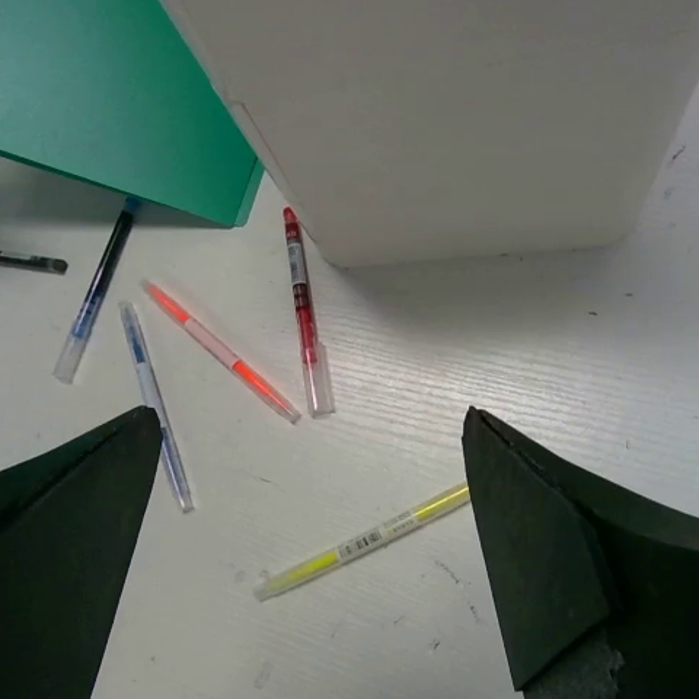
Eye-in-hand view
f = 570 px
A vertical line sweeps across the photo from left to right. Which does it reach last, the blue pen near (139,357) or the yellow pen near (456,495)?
the yellow pen
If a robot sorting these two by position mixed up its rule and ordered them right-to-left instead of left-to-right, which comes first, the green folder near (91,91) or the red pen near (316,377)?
the red pen
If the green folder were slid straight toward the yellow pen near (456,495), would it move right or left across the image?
right
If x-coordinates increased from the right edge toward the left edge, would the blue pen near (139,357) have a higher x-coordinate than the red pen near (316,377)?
yes
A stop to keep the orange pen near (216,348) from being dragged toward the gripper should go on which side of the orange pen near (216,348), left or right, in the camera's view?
right
